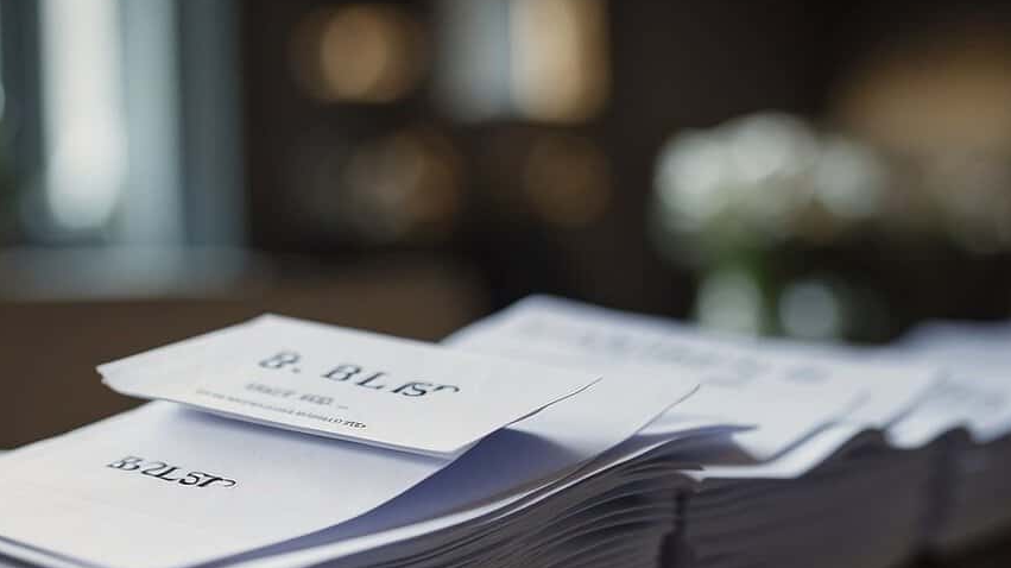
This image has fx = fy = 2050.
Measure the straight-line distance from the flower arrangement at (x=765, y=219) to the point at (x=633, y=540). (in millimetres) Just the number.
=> 1357
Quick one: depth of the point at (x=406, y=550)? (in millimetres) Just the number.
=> 492
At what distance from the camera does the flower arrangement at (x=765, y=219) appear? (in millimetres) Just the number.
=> 1915
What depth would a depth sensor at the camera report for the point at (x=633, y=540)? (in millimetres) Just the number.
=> 605
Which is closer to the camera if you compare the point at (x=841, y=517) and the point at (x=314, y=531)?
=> point at (x=314, y=531)
